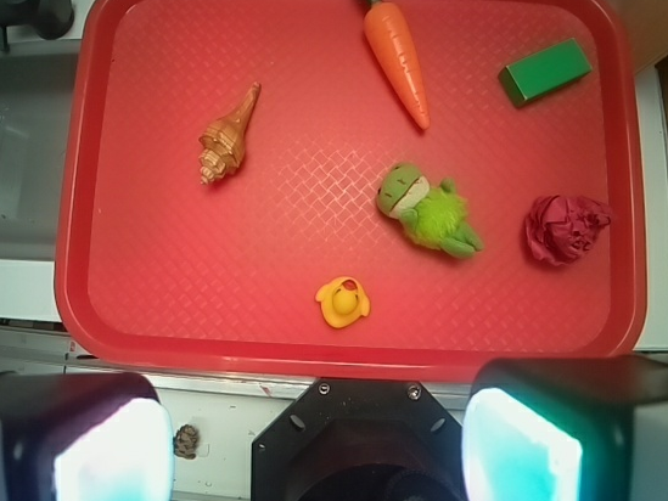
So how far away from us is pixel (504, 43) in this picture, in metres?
I'd estimate 0.294 metres.
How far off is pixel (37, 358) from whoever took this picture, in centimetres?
Maybe 25.4 centimetres.
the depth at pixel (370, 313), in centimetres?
Pixel (370, 313) sits about 26.3 centimetres away.
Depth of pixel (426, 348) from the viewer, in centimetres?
That's 26.3 centimetres.
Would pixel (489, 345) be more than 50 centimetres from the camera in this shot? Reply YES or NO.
NO
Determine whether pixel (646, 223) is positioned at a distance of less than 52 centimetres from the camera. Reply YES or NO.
YES
